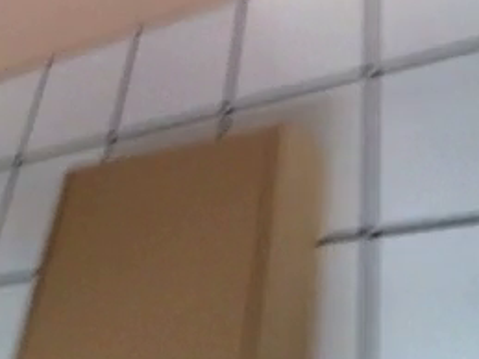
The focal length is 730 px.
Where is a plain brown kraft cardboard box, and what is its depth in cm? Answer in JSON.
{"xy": [169, 289], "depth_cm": 35.1}
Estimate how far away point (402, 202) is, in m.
0.36
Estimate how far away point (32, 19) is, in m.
0.59
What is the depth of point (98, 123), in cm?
54.4
